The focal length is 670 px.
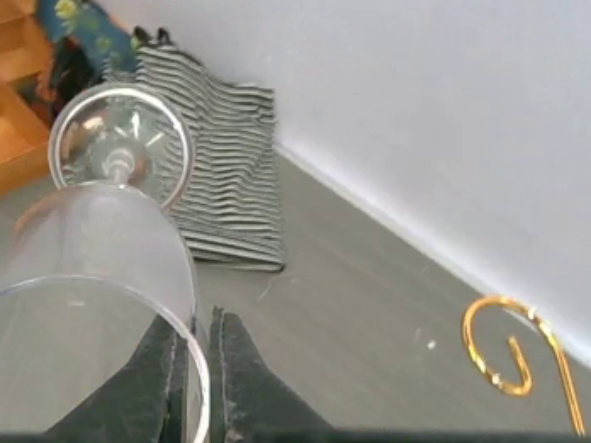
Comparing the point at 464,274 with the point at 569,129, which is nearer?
the point at 569,129

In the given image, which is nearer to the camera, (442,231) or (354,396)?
(354,396)

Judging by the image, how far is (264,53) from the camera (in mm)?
759

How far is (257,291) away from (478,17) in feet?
1.059

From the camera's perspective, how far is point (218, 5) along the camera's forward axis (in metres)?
0.752

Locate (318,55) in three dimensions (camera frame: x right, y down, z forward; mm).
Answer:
(23, -178, 729)

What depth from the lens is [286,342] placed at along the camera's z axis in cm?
63.1

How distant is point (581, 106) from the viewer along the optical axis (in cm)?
63.3

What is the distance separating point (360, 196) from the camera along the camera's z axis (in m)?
0.791

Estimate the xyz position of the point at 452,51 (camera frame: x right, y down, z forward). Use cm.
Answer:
(14.6, -16.0, 66.0)

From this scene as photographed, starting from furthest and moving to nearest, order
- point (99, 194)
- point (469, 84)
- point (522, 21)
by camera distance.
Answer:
point (469, 84) > point (522, 21) > point (99, 194)

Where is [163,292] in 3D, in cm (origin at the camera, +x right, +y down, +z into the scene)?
(-2.7, 1.5, 13.6)

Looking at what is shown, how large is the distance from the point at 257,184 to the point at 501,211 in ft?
0.844

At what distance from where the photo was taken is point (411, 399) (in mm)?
642

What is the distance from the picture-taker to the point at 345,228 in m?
0.750

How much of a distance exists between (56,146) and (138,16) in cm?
55.9

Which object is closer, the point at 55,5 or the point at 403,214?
the point at 55,5

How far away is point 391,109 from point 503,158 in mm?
122

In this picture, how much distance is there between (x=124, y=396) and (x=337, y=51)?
2.170 ft

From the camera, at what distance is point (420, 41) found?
670mm

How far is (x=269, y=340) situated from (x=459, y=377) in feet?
0.649

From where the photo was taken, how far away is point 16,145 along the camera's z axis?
65.3 centimetres

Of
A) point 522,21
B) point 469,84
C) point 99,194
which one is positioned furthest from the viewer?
point 469,84
